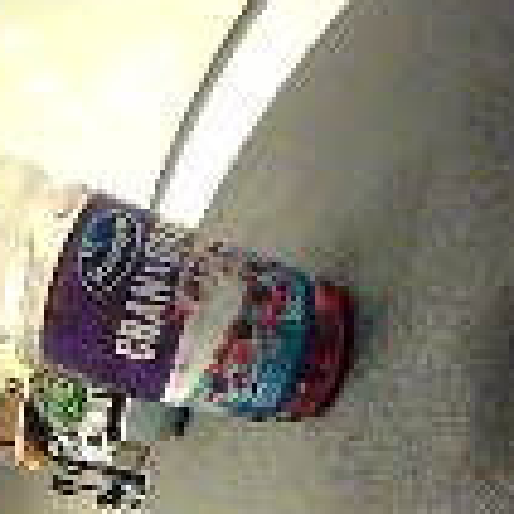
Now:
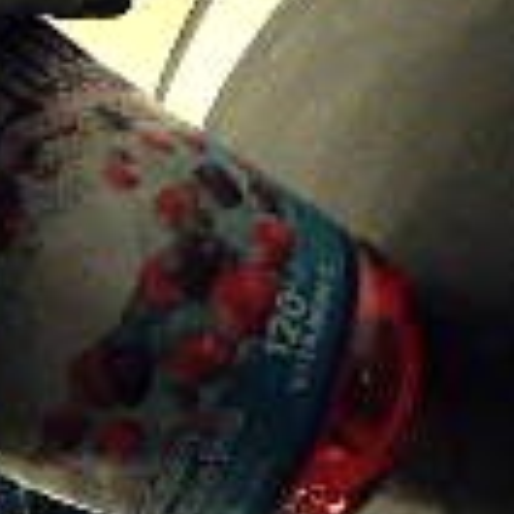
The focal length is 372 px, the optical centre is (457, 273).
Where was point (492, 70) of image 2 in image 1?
[309, 255]
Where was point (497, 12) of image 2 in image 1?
[316, 215]
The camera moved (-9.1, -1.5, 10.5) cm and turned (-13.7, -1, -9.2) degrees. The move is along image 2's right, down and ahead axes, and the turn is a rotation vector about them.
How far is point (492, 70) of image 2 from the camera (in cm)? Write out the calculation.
Match in image 1: (309, 255)
Lens distortion: too large to triangulate
Estimated depth: about 10.5 cm
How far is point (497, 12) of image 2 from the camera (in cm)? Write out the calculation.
Match in image 1: (316, 215)
Lens distortion: too large to triangulate
Estimated depth: about 11.3 cm
